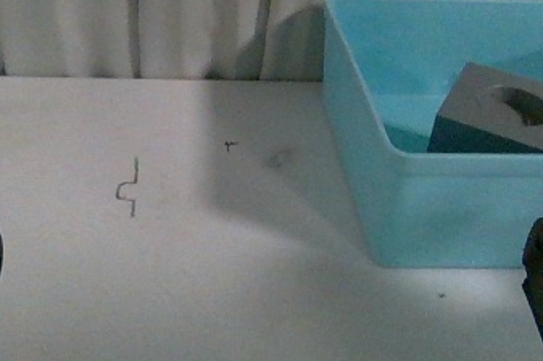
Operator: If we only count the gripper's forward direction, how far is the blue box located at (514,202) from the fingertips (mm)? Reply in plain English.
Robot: Still 227 mm.
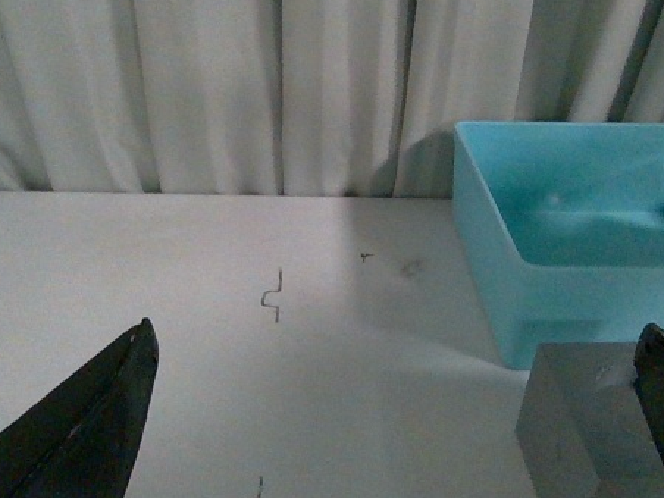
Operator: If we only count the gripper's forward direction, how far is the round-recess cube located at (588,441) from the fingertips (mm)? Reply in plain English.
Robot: Still 111 mm.
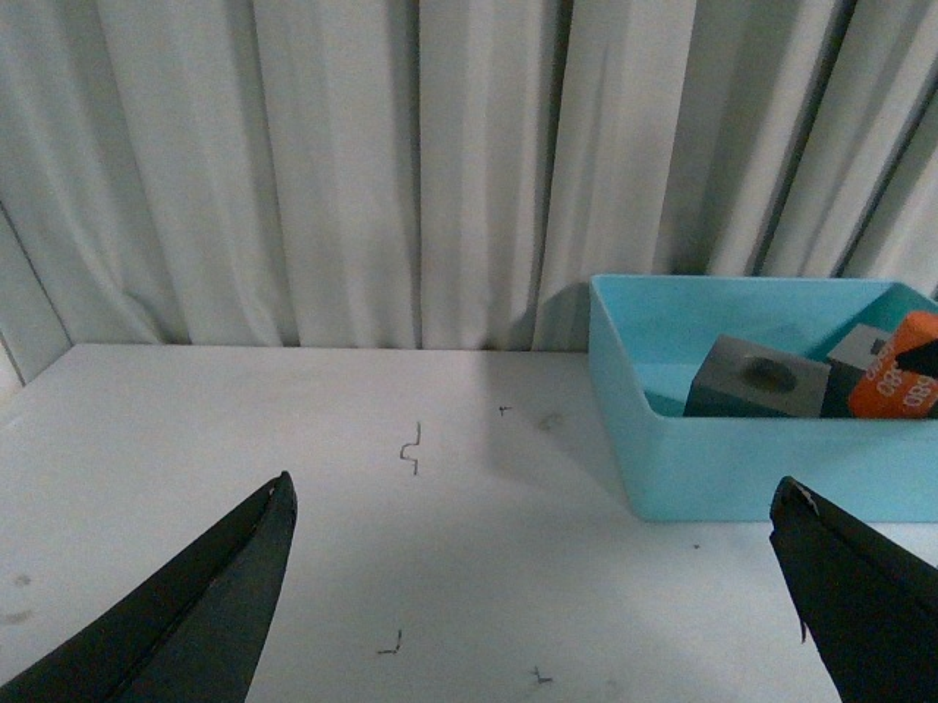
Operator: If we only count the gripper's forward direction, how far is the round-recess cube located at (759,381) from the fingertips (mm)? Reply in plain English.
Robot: Still 309 mm.
